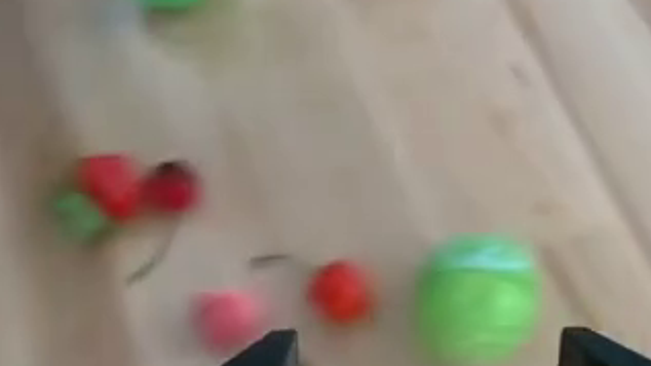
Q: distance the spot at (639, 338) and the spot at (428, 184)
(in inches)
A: Just about 4.4 in.
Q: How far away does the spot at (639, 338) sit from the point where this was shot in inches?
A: The camera is 10.6 in from the spot at (639, 338).
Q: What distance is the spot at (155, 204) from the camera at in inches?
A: It's 12.0 in away.
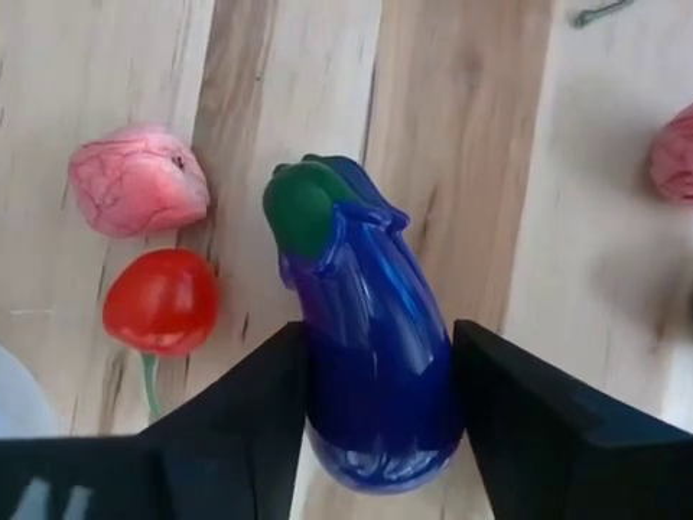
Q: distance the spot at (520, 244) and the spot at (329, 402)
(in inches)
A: Just about 2.5 in.
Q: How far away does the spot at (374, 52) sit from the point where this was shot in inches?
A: The camera is 4.8 in from the spot at (374, 52).
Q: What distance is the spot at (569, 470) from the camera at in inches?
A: It's 2.4 in away.
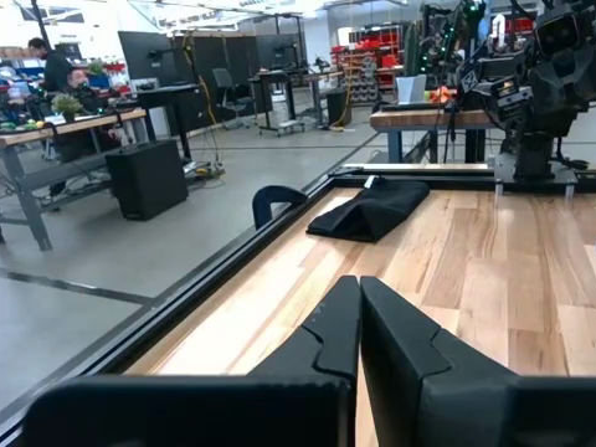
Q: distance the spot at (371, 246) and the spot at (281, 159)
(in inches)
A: Just about 173.3 in.
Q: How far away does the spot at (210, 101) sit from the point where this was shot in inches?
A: The camera is 222.0 in from the spot at (210, 101).
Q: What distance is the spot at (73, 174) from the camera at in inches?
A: It's 133.8 in away.
